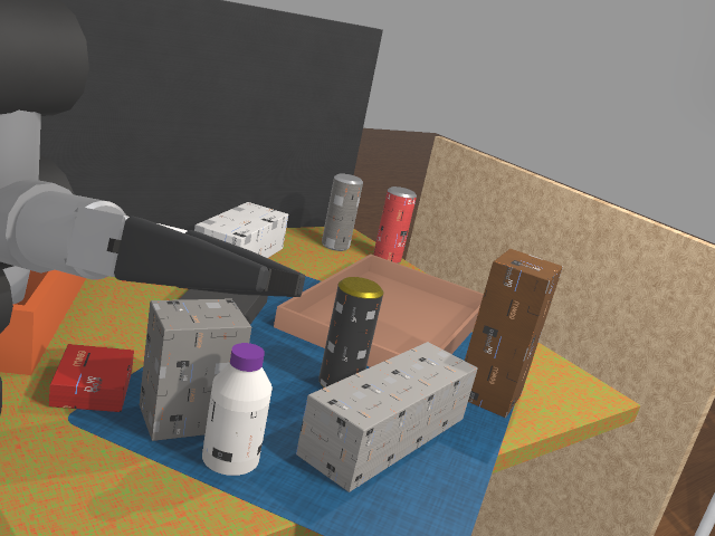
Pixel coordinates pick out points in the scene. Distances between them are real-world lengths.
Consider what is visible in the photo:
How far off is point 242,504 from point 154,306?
0.670 ft

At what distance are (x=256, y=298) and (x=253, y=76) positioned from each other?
46.4 cm

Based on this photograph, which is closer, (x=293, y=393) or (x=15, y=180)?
(x=15, y=180)

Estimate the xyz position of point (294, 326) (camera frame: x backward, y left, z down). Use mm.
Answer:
(-951, 85, 79)

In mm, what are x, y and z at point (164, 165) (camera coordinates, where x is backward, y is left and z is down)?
(-1199, 326, -173)

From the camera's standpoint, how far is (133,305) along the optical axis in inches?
37.17

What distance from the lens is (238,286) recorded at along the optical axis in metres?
0.424

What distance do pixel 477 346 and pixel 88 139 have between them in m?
0.684

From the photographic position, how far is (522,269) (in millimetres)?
816

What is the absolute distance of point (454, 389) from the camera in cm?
78.4

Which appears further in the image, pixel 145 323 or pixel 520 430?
pixel 145 323

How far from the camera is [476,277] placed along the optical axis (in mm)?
1451

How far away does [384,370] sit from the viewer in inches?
30.15

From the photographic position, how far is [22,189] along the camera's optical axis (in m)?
0.528

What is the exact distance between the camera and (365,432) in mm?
656

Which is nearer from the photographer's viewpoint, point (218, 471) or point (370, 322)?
point (218, 471)

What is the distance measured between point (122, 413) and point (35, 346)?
0.125 m
